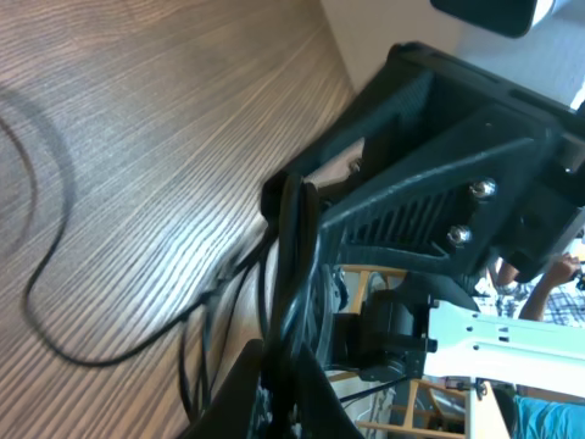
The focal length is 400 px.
[request] Estimate the distance from the camera to point (478,146).
a. 20 centimeters
b. 12 centimeters
[reply] b.
[request] From where this photo was taken, how far away is point (31,364)?
a. 24 centimeters
b. 4 centimeters
c. 14 centimeters
d. 8 centimeters
[reply] a.
[request] Which has the lower depth value, point (495,43) or point (139,282)?
a. point (495,43)
b. point (139,282)
[reply] a.
